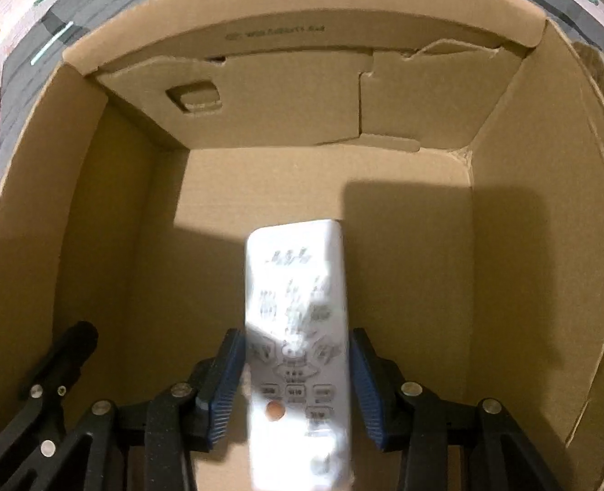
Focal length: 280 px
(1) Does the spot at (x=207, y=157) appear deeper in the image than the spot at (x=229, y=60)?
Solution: yes
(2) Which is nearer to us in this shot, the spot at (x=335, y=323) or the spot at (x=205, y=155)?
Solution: the spot at (x=335, y=323)
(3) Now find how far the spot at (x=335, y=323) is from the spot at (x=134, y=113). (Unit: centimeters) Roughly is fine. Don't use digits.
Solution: sixteen centimetres
